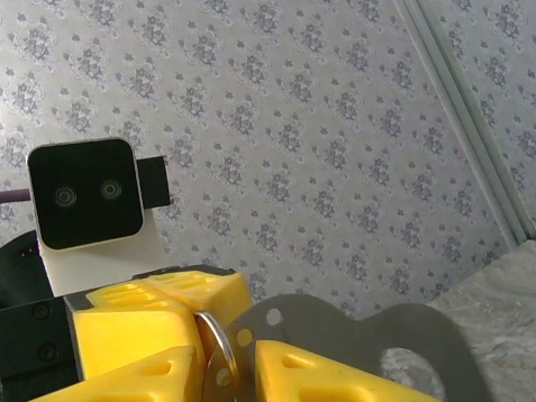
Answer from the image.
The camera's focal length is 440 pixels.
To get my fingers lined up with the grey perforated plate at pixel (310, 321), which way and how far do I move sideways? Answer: 2 centimeters to the right.
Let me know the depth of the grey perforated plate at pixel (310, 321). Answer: 11 centimeters.
